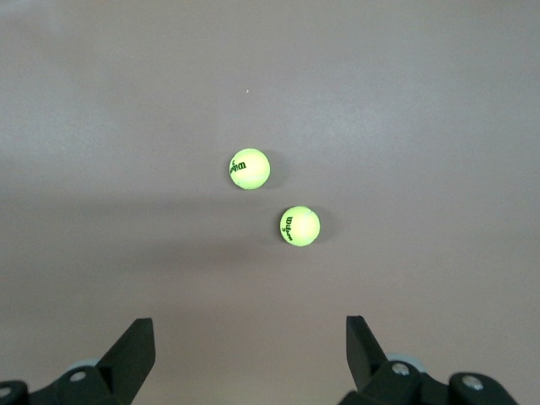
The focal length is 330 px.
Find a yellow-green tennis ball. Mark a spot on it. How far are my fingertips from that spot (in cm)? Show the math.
Where the fingertips would meet: at (250, 322), depth ≈ 16.4 cm
Yellow-green tennis ball: at (299, 225), depth ≈ 53.7 cm
Ahead = object depth - fingertip depth = 53.7 - 16.4 = 37.3 cm
Right of the fingertips ≈ 5.6 cm
Down from the fingertips ≈ -2.4 cm
Straight-line distance = sqrt(ahead^2 + right^2 + down^2) = sqrt(37.3^2 + 5.6^2 + (-2.4)^2) = 37.8 cm
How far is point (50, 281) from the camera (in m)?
0.629
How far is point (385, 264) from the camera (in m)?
0.605
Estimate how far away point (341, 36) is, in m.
0.550
